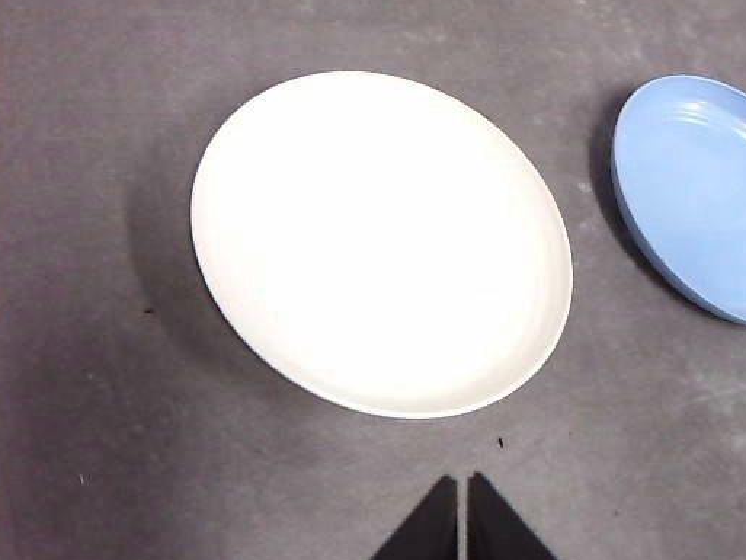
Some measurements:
Q1. Verify: TCP axis passes within 30 mm of the white plate at (381, 240). Write 1 for yes and 0 for no.
A1. 0

Q2. Looking at this frame, how far are the fingertips from the blue plate at (732, 198)?
A2. Roughly 435 mm.

Q3. How far in the gripper's pointing direction does the white plate at (381, 240) lie beyond the fingertips?
A3. Roughly 259 mm.

